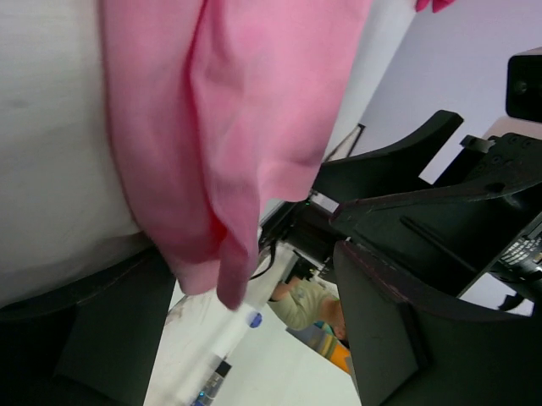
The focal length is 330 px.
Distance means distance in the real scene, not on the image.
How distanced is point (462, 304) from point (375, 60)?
0.37 meters

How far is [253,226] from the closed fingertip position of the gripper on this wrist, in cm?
2.6

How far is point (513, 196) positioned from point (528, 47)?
0.46 metres

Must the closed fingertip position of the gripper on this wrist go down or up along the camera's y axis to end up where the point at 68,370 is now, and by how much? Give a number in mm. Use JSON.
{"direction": "down", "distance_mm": 17}

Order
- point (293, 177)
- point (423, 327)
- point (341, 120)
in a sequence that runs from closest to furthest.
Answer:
point (423, 327)
point (293, 177)
point (341, 120)

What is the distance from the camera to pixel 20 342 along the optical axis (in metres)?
0.06

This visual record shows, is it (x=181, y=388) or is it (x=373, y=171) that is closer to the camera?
(x=373, y=171)

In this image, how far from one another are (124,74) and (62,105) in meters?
0.01

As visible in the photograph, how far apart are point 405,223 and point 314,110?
76 mm

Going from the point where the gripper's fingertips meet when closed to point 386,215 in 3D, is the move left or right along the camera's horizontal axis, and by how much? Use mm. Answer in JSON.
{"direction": "right", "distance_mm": 67}

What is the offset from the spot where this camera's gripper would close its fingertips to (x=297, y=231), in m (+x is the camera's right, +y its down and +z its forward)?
(0.040, 0.010, 0.236)

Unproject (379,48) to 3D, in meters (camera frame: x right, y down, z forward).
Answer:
(0.127, -0.181, 0.371)

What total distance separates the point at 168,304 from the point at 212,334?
0.930 ft

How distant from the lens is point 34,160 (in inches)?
2.69

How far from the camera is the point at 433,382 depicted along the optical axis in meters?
0.07

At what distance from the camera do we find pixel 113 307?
0.09m

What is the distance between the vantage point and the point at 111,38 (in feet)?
0.22

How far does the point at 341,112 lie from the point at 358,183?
0.15 m

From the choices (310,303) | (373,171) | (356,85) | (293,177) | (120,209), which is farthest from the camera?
(310,303)

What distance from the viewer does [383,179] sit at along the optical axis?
0.800 ft

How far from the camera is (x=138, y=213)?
0.11m

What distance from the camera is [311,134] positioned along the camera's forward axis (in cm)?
18.5

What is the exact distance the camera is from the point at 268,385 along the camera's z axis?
7.832ft

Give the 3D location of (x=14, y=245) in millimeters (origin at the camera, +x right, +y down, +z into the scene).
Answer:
(-58, 9, 75)

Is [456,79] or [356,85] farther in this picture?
[456,79]

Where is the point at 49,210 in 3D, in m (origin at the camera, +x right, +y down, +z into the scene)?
(-0.052, 0.000, 0.079)
